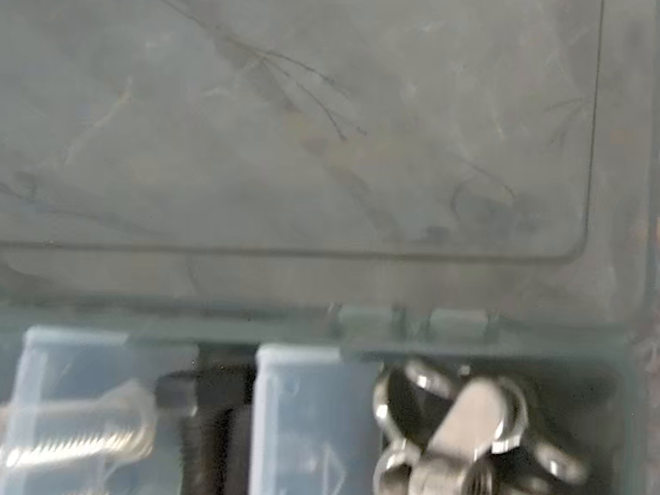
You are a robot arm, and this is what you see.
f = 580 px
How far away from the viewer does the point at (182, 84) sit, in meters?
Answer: The estimated depth of the point at (182, 84) from the camera is 0.247 m.
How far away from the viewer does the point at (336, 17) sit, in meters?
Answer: The estimated depth of the point at (336, 17) from the camera is 0.218 m.
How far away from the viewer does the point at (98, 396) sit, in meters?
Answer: The estimated depth of the point at (98, 396) from the camera is 0.191 m.
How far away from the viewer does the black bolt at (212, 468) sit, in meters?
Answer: The estimated depth of the black bolt at (212, 468) from the camera is 0.192 m.
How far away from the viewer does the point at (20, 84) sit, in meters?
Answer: The estimated depth of the point at (20, 84) from the camera is 0.292 m.
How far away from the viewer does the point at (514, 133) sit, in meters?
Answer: The estimated depth of the point at (514, 133) from the camera is 0.176 m.
